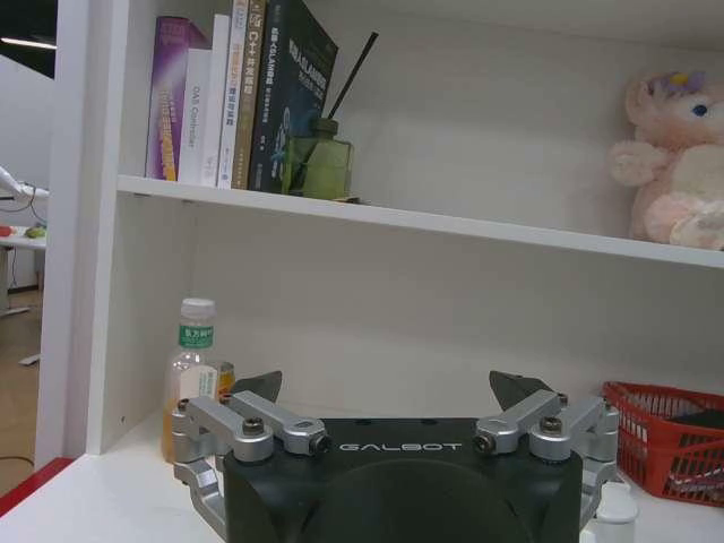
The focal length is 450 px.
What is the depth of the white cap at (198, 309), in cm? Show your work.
Actual span ≈ 3.9 cm
Endpoints: (181, 309), (214, 309)
Apparent span = 214 − 181 = 33 px
Depth = focal length × actual span ÷ apparent span = 450 × 3.9 ÷ 33 = 53.2 cm
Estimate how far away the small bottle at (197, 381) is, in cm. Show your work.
Actual span ≈ 6.2 cm
Endpoints: (165, 378), (216, 383)
Apparent span = √((216 − 165)² + (383 − 378)²) = 51 px
Depth = focal length × actual span ÷ apparent span = 450 × 6.2 ÷ 51 = 54.7 cm
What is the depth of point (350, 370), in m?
0.779
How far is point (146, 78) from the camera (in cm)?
54.6
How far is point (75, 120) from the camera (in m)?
0.744
